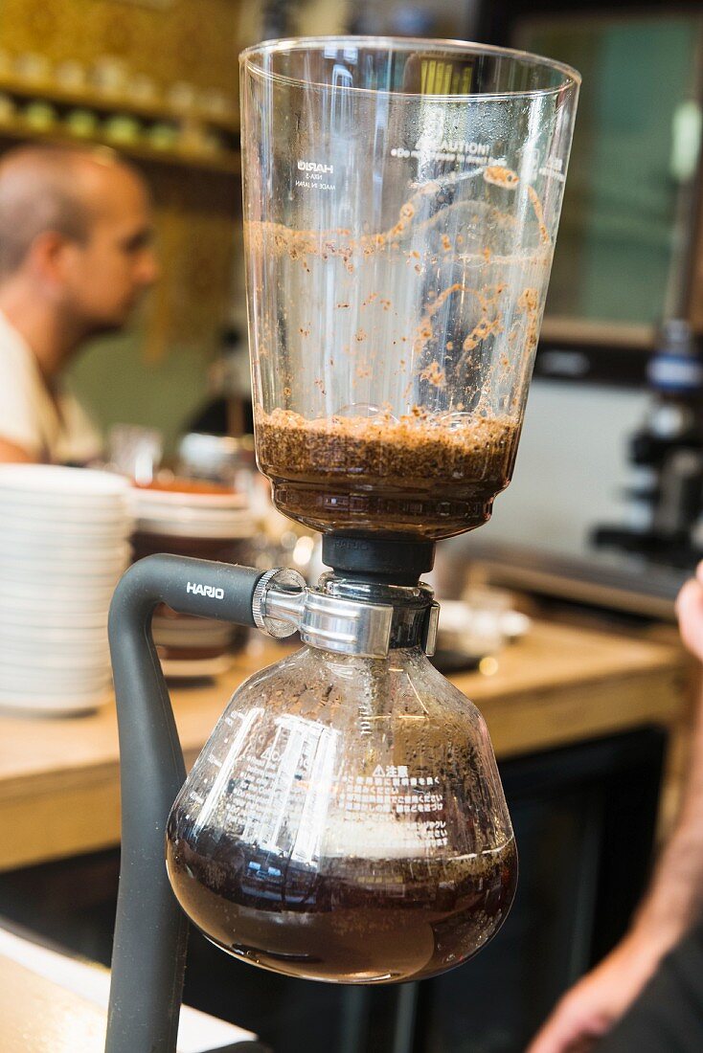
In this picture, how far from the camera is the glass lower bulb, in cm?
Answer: 64.2 centimeters
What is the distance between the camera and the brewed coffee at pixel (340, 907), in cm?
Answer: 63.8 centimeters
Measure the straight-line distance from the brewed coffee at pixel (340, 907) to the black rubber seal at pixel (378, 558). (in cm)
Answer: 11.5 centimeters
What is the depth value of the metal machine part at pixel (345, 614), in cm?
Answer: 65.0 centimeters
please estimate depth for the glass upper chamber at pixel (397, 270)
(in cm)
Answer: 64.2 centimeters
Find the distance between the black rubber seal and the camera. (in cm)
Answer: 65.9 centimeters
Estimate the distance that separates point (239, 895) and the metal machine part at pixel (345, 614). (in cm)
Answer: 9.8 centimeters
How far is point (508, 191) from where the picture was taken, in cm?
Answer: 64.4 centimeters
